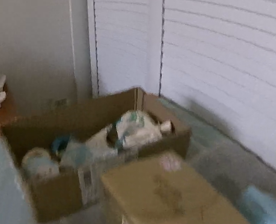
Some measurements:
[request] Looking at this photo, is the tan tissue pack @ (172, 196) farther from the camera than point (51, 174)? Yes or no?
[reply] no
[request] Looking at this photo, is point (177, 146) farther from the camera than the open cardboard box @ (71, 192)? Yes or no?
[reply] yes
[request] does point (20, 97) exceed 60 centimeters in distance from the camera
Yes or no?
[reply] yes
